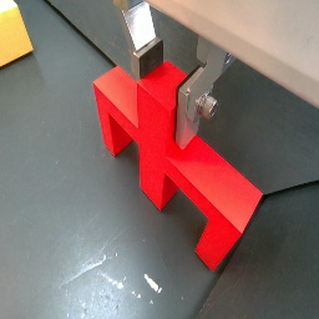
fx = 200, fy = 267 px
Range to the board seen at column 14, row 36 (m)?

0.281 m.

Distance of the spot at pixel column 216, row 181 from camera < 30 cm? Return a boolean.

True

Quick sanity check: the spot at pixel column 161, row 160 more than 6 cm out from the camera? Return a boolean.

True

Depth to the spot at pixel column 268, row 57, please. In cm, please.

6.5 cm.

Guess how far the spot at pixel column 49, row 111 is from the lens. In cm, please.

25.4 cm.

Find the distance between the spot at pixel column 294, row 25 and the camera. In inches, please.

2.2 in.

